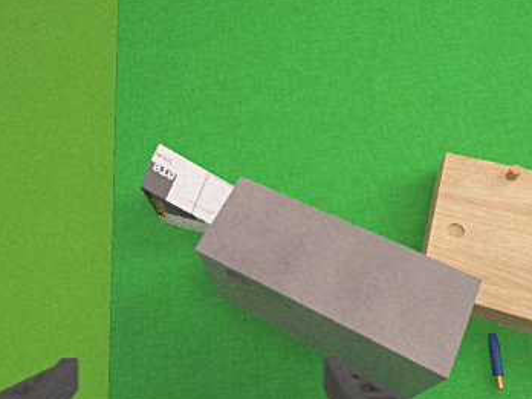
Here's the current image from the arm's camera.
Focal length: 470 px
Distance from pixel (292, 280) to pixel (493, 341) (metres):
0.209
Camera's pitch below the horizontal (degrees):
62
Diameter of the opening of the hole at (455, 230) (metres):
0.015
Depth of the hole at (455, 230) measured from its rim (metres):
0.004
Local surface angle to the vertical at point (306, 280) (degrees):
90
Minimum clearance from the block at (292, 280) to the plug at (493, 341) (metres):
0.042
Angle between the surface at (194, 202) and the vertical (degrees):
52
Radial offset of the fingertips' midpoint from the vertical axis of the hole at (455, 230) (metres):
0.238
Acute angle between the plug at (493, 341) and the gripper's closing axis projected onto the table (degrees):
83
